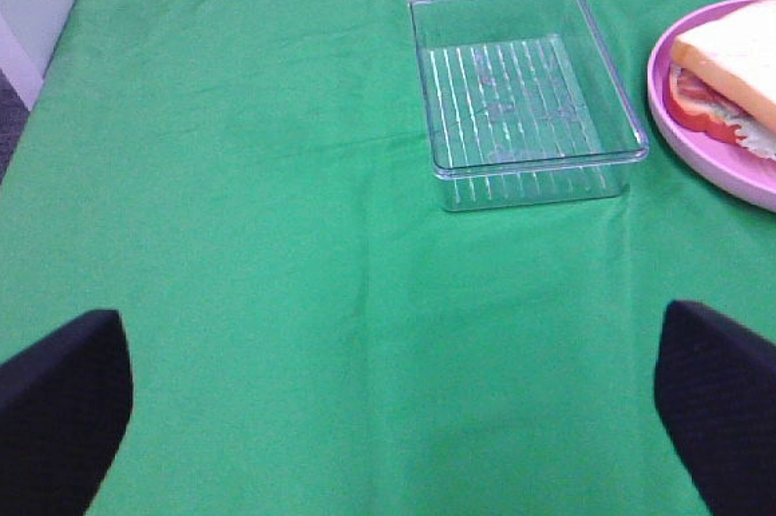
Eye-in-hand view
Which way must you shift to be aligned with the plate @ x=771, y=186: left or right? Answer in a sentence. In the photo, the plate @ x=771, y=186 is found to the right of the gripper.
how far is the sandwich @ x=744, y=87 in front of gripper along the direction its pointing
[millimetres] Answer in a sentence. The approach-axis offset between the TCP and the sandwich @ x=744, y=87 is 319 mm.
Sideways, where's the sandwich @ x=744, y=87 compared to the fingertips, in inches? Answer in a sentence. Relative to the jaws, the side-to-side position of the sandwich @ x=744, y=87 is 9.2 in to the right.
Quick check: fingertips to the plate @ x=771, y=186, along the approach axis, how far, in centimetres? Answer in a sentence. Depth-wise, along the approach, the plate @ x=771, y=186 lies in front of the fingers by 29.3 cm.
